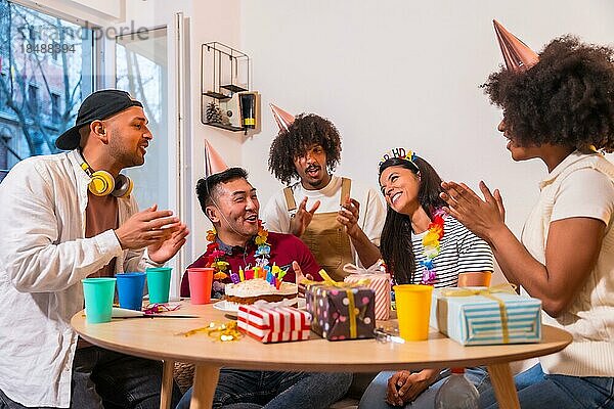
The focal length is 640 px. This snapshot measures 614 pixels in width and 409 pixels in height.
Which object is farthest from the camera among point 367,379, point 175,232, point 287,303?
point 367,379

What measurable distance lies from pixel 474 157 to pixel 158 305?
232cm

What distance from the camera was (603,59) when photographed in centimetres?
175

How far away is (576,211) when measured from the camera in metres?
1.57

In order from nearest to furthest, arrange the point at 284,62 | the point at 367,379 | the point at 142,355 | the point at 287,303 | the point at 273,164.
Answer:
the point at 142,355
the point at 287,303
the point at 367,379
the point at 273,164
the point at 284,62

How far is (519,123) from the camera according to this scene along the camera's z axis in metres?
1.78

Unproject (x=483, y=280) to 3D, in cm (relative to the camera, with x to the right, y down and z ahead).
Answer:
(62, 27, 226)

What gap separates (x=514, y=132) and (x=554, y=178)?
17cm

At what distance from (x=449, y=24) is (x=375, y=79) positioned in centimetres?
56

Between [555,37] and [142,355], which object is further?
[555,37]

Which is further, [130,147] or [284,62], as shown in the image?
[284,62]

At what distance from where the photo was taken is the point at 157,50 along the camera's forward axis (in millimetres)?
4082

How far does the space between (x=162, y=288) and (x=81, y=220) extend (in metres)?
0.43

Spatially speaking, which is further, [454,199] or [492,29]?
[492,29]

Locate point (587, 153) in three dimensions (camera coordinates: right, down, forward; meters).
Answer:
(0.75, -0.14, 1.72)

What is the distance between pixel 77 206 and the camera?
223 centimetres

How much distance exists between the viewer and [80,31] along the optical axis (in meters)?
4.02

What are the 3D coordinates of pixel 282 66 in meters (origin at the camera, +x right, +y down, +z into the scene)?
(-0.16, -0.93, 4.34)

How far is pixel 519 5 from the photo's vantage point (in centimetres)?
360

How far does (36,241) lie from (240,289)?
663 mm

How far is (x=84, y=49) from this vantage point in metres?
4.07

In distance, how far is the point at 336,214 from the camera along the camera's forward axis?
10.5 feet

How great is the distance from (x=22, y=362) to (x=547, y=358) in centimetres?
158
